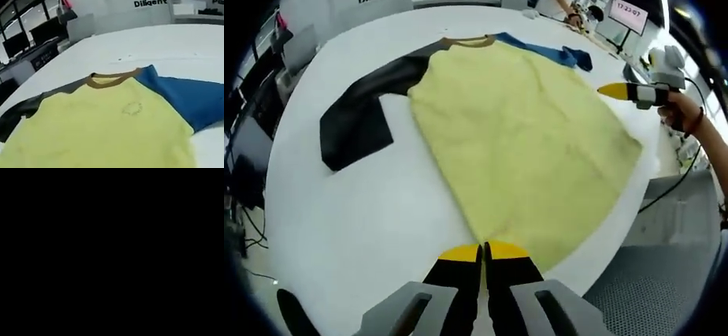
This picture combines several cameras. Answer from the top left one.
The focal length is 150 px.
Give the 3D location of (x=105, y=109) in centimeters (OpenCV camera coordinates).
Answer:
(-1.1, 4.4, 26.5)

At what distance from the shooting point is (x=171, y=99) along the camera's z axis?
236 mm

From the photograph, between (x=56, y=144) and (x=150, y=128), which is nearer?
(x=150, y=128)

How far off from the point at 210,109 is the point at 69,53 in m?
0.763

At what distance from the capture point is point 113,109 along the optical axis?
25.9 cm

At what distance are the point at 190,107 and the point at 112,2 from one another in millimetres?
2650

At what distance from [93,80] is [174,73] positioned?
19.5 cm

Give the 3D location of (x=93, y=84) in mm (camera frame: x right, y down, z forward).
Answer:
(-44, -1, 366)

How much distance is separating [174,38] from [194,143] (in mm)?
505

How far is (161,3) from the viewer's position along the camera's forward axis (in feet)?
7.222

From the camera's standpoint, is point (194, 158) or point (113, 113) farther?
point (113, 113)

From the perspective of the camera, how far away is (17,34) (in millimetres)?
2461

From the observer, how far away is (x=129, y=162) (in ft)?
0.533

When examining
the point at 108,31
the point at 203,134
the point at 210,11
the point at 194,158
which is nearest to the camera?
the point at 194,158

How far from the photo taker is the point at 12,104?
0.479 metres

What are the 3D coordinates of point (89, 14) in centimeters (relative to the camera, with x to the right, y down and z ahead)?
(-35.3, -106.1, 215.7)

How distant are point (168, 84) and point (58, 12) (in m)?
2.635

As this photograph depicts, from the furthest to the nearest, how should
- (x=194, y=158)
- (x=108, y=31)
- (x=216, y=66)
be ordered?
(x=108, y=31)
(x=216, y=66)
(x=194, y=158)

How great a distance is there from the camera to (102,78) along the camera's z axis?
1.247 feet

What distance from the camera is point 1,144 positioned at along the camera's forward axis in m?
0.285

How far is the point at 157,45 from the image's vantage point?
1.734 feet

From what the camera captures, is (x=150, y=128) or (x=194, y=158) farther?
(x=150, y=128)

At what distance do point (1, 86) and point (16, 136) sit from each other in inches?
97.09
